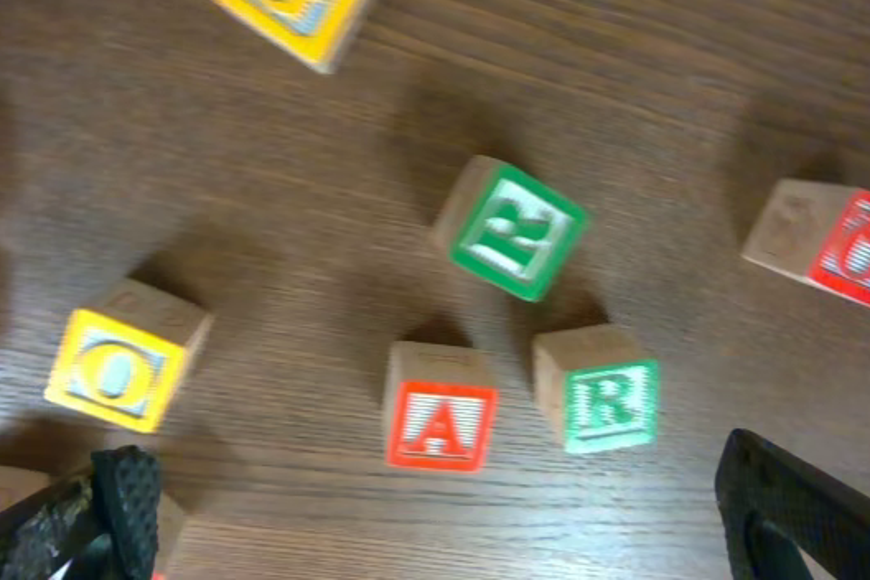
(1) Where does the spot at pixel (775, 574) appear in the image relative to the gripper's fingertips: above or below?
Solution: Below
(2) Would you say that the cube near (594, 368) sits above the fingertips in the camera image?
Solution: Yes
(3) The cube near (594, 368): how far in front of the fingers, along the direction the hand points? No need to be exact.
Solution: 7 centimetres
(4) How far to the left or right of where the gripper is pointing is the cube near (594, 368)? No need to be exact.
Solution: 5 centimetres to the right
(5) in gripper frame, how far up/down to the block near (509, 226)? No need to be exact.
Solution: 2 centimetres up
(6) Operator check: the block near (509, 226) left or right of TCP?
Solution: Right
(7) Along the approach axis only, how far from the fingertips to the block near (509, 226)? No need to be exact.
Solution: 7 centimetres
